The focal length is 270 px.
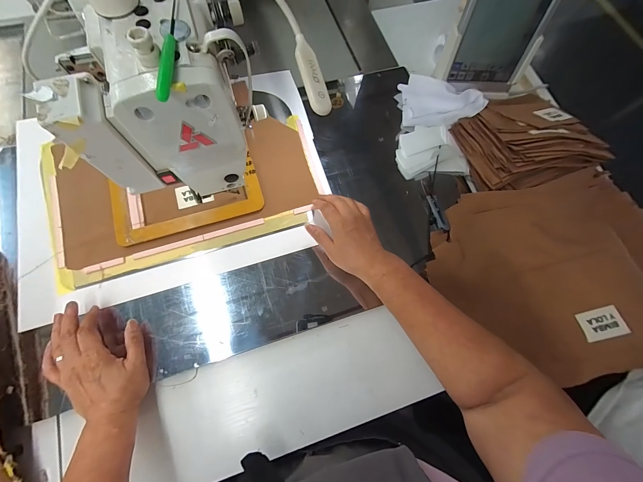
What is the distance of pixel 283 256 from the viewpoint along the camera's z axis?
0.45 meters

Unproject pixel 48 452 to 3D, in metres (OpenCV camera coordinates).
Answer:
(-0.366, 0.284, 0.367)

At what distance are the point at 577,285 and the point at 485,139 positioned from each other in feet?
0.91

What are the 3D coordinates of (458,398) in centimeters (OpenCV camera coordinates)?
(15.9, 18.4, 32.0)

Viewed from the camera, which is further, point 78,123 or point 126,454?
point 126,454

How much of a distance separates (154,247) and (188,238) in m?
0.05

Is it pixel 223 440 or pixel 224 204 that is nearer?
pixel 223 440

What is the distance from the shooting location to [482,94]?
52.2 cm

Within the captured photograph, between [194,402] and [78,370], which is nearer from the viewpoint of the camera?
[78,370]

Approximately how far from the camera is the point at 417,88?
1.750ft

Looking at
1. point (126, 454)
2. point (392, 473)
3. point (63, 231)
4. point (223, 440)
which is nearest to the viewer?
point (392, 473)

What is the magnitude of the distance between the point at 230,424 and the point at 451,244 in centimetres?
44.0

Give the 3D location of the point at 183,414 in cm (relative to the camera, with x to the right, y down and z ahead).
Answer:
(-19.9, 25.1, 39.5)

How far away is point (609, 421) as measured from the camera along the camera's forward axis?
38.0cm

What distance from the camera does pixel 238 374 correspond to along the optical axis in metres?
0.41

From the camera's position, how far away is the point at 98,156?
26.4 centimetres

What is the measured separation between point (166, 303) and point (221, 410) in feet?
0.58

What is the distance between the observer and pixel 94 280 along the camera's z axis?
41.7cm

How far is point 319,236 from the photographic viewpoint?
426 mm

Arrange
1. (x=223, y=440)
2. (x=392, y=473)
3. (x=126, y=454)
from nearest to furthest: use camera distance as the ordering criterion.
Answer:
1. (x=392, y=473)
2. (x=126, y=454)
3. (x=223, y=440)

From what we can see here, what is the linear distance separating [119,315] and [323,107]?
1.373 ft

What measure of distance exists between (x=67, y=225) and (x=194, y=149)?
0.33m

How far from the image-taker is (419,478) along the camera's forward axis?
0.21 m
